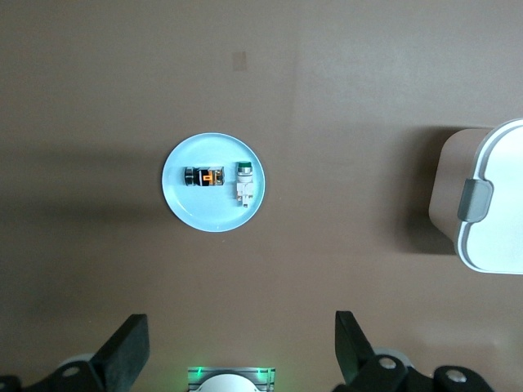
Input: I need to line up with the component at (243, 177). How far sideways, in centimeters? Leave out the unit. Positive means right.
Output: -2.6
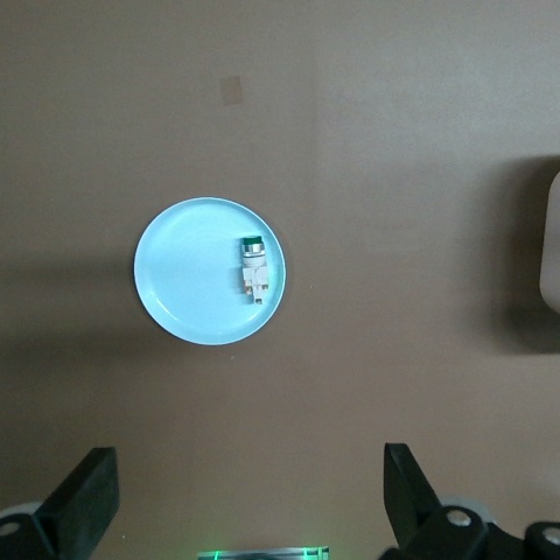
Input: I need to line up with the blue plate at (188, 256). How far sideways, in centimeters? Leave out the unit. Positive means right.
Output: -10.7
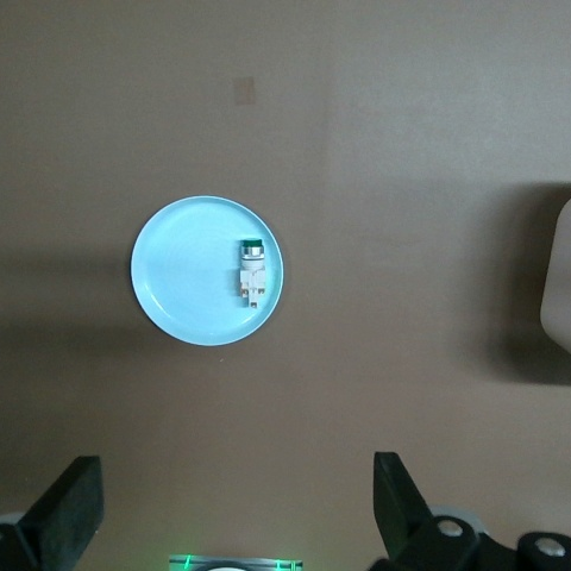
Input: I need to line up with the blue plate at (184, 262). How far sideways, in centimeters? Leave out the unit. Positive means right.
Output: -9.5
